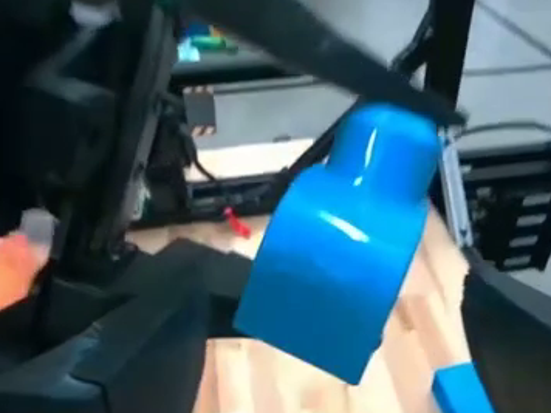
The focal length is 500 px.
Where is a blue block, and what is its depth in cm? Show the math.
Position in the image: (347, 221)
Opposite edges: (295, 357), (392, 107)
Span in pixels = sqrt((392 - 295)^2 + (357 - 107)^2) = 268 px
True span ≈ 6.1 cm
Distance = focal length * true span / span in pixels = 500 * 6.1 / 268 = 11.4 cm
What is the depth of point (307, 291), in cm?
10.5
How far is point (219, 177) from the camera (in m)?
0.728
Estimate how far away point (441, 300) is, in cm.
56.2
